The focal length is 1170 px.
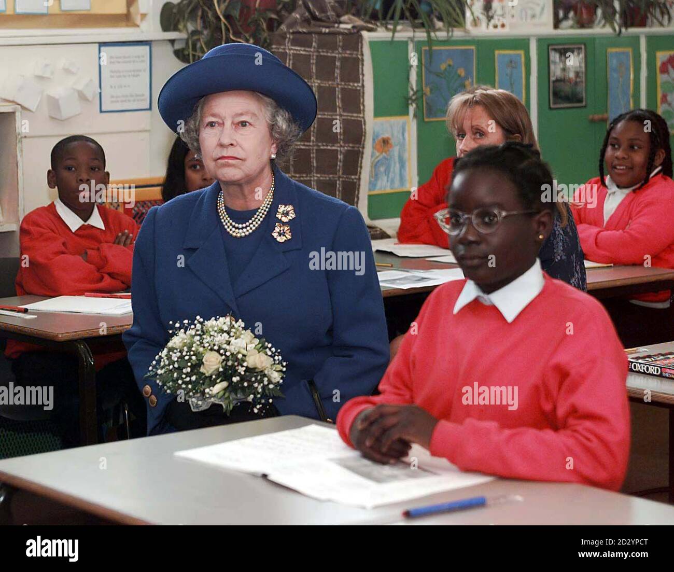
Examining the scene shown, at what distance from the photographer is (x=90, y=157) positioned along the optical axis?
202 inches

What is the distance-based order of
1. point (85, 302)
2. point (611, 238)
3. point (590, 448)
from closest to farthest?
point (590, 448), point (85, 302), point (611, 238)

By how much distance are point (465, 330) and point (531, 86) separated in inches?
225

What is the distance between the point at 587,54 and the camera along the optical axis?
7.93 meters

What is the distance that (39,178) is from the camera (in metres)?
5.94

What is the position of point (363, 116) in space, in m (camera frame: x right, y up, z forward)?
(0.15, 0.97, 6.70)

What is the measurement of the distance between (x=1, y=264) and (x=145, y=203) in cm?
161

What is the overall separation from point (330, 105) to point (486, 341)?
4.54m

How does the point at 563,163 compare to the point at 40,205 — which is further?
the point at 563,163

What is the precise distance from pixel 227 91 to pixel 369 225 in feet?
12.2

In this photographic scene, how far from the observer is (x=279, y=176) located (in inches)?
131

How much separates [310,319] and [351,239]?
25 cm

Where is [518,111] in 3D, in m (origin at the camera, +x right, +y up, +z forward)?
(0.69, 0.66, 4.41)

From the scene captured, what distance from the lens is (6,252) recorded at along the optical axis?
18.4 feet

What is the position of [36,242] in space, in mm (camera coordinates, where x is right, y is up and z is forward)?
(-1236, 177, 4809)

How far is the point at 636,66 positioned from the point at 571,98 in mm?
699

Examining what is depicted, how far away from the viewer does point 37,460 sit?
225 cm

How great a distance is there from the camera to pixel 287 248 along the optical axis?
323 centimetres

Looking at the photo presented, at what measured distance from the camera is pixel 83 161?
5105 mm

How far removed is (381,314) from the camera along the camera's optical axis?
129 inches

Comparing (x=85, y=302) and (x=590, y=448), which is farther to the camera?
(x=85, y=302)

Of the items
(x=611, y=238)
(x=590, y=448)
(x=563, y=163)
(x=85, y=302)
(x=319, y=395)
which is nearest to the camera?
(x=590, y=448)

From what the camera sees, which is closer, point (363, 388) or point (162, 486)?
point (162, 486)
